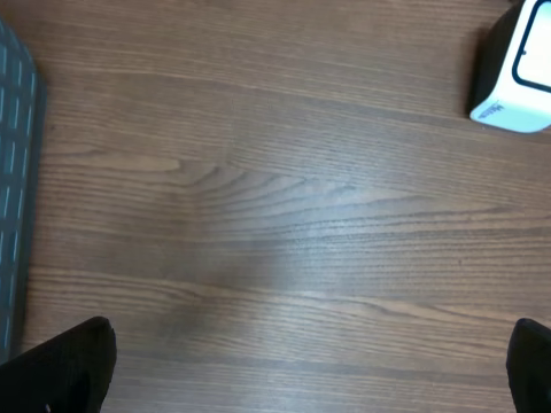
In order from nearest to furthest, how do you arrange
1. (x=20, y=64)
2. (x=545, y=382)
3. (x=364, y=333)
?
(x=545, y=382) → (x=20, y=64) → (x=364, y=333)

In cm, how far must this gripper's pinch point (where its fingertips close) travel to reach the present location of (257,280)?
30.2

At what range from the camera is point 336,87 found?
1.347 feet

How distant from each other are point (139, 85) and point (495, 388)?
1.677ft

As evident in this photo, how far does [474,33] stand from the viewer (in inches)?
16.69

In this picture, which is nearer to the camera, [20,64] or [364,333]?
[20,64]

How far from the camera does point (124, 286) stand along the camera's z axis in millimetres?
385

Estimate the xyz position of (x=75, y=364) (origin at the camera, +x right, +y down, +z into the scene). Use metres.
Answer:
(-0.042, 0.033, 0.081)

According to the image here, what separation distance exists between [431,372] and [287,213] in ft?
0.774

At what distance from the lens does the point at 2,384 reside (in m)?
0.065

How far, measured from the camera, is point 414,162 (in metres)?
0.410

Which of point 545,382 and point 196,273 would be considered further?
point 196,273

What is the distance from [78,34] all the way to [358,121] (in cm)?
30.6

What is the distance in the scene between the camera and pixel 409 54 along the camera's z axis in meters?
0.418

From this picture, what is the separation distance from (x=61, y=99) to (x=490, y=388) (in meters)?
0.556

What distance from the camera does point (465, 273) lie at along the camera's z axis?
0.404m

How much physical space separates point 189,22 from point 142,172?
16.9cm

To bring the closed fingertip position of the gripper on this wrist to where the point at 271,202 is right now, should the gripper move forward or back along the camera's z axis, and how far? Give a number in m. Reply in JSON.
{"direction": "forward", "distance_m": 0.304}

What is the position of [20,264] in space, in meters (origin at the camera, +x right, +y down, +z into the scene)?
(-0.235, 0.054, 0.362)

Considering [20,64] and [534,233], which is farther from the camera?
[534,233]

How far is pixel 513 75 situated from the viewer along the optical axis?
35.3 centimetres

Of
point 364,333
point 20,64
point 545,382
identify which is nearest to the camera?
point 545,382

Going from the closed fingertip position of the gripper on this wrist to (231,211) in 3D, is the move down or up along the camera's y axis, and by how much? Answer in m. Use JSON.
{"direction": "up", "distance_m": 0.029}

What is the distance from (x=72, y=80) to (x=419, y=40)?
1.245ft

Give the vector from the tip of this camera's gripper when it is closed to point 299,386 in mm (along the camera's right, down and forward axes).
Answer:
(18, 154, 293)

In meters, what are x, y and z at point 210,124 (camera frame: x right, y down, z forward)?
(-0.068, -0.087, 0.401)

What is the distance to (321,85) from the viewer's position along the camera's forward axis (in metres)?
0.410
